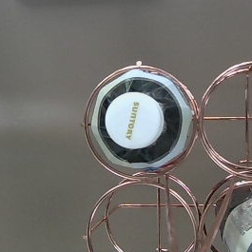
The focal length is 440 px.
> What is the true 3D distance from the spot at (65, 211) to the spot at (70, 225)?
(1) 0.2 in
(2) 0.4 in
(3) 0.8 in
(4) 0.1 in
3
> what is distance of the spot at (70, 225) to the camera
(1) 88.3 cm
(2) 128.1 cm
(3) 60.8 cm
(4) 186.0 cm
3
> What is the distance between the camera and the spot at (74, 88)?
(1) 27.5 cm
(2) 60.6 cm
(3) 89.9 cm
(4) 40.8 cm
2
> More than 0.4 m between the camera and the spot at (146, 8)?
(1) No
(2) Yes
2
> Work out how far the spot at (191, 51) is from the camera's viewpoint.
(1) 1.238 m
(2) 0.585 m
2
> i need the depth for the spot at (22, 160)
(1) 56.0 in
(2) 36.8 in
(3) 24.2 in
3
